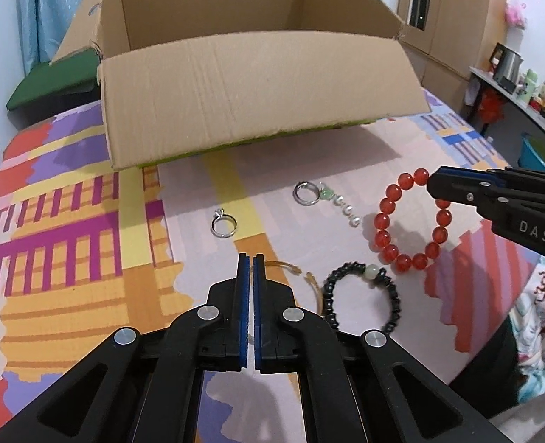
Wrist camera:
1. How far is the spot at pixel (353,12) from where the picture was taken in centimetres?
26.0
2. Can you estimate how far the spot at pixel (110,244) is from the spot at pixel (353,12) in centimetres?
39.7
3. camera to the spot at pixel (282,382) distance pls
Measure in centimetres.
14.0
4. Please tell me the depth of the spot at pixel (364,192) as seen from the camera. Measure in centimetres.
23.9
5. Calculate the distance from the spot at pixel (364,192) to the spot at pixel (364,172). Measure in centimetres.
2.9
